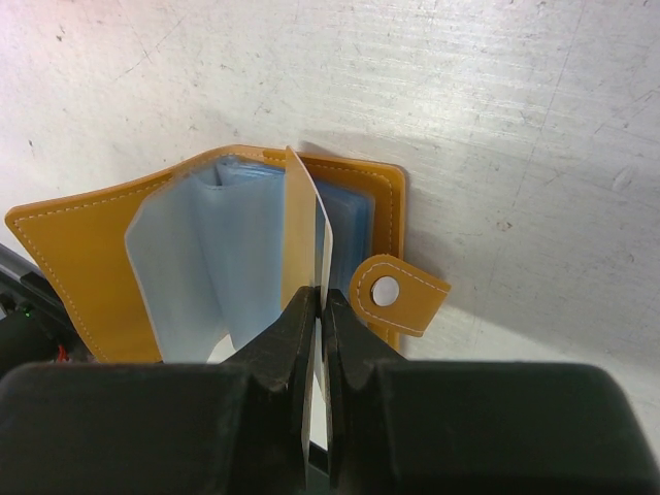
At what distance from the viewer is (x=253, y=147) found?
0.521 feet

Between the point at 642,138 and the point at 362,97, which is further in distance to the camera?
the point at 362,97

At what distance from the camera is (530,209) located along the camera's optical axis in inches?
4.63

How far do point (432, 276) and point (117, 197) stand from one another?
0.392ft

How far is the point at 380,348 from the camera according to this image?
89 millimetres

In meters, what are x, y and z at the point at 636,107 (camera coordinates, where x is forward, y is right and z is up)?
(0.094, 0.072, 0.032)

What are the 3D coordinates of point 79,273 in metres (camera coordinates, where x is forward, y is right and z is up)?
(0.157, -0.097, -0.011)

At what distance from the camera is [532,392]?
0.032 m

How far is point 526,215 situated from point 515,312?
0.122ft

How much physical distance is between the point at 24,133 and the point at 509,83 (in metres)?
0.285

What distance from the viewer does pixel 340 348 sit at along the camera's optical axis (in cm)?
8.9

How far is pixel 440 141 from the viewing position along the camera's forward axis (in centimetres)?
12.1

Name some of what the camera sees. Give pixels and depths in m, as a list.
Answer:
- thin credit card [301, 222]: 0.146 m

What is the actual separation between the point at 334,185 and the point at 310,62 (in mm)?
41

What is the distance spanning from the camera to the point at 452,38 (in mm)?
106

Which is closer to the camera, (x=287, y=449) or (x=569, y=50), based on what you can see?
(x=287, y=449)

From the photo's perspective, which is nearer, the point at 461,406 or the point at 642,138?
the point at 461,406

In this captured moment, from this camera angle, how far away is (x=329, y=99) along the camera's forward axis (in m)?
0.133
